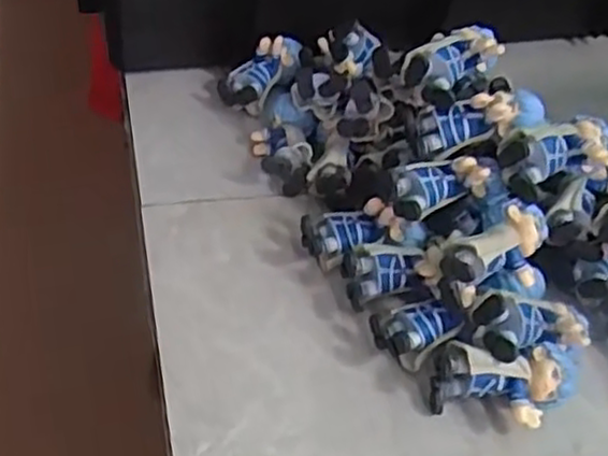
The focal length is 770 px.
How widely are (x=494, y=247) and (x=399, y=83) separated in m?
0.12

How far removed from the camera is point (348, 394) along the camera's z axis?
0.35 metres

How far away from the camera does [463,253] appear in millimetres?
340

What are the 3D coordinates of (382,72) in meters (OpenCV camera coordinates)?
(0.040, -0.081, 0.414)

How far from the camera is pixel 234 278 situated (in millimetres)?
383

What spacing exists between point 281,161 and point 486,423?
0.17m

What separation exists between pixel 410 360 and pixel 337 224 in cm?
7.7

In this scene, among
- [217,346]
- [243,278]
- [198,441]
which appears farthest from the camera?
[243,278]

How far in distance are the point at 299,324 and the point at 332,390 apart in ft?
0.13

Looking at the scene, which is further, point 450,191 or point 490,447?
point 450,191

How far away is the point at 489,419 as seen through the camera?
35.1cm

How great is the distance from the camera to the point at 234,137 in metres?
0.46

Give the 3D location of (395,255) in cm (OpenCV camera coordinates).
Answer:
(4.3, 1.3, 37.4)

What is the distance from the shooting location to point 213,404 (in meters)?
0.33

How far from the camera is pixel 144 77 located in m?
0.48

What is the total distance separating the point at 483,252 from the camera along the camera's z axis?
0.34m

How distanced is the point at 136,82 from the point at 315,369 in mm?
226

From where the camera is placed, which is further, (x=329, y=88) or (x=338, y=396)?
(x=329, y=88)

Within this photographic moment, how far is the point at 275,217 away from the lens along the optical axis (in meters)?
0.41

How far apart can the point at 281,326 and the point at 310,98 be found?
0.13 m

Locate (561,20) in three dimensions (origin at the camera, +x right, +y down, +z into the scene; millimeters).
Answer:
(171, -138, 548)

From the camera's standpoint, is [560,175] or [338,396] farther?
[560,175]

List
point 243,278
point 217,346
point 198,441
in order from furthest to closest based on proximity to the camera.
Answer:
point 243,278, point 217,346, point 198,441
